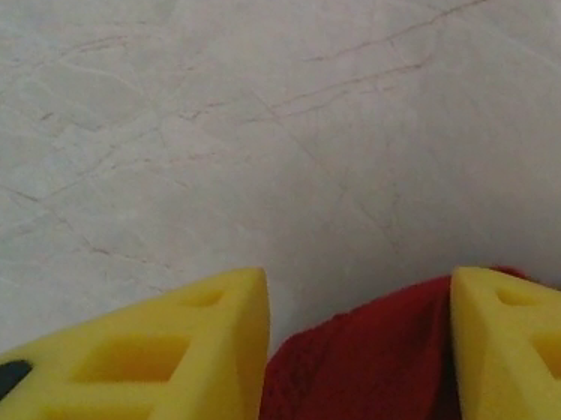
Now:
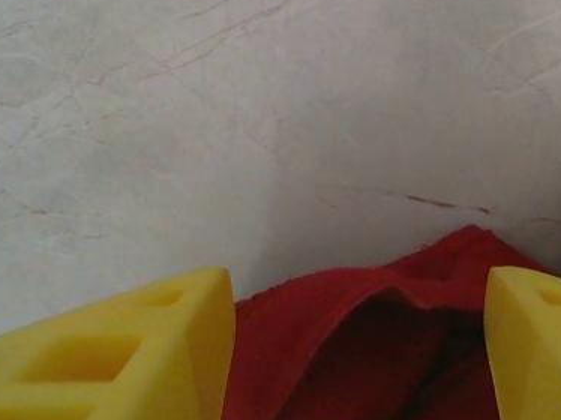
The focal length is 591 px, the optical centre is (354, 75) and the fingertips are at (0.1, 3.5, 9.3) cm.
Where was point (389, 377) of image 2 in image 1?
out of view
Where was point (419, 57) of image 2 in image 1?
out of view
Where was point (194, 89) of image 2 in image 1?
[303, 143]
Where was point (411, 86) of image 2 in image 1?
out of view
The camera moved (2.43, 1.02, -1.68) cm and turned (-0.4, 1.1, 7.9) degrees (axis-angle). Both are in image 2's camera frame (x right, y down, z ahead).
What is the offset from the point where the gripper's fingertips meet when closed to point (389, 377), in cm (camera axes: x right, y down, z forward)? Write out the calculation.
Same point in image 1: out of view, so can't triangulate
Depth by eye ~ 11.7 cm
Right of the camera = (x - centre x) * depth / focal length = (389 - 354) * 11.7 / 591 = 0.7 cm
Down from the camera = (y - centre y) * depth / focal length = (377 - 75) * 11.7 / 591 = 6.0 cm
From the fingertips = (right, down, depth) - fingertips = (0.7, 6.0, 11.7) - (0.1, 3.5, 9.3) = (0.6, 2.5, 2.4) cm
Between the fingers? no
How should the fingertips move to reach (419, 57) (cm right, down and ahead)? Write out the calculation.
Same point in image 1: out of view, so can't triangulate
Depth by eye ~ 11.9 cm
Right of the camera = (x - centre x) * depth / focal length = (419 - 354) * 11.9 / 591 = 1.3 cm
Down from the camera = (y - centre y) * depth / focal length = (57 - 75) * 11.9 / 591 = -0.4 cm
From the fingertips = (right, down, depth) - fingertips = (1.3, -0.4, 11.9) - (0.1, 3.5, 9.3) = (1.2, -3.9, 2.6) cm
Between the fingers? no
